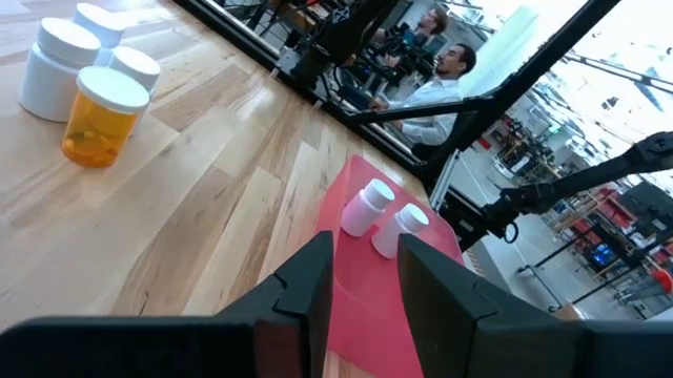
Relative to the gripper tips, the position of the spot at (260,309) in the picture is lower.
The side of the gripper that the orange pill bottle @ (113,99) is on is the left.
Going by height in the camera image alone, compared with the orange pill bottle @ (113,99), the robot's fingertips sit lower.
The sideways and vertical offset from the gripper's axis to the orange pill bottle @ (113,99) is 17.1 cm left and 3.6 cm up.
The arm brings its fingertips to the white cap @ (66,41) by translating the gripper 20.9 cm left, 7.5 cm up and 17.0 cm forward.
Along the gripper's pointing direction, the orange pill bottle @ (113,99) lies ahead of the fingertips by 15.0 cm.
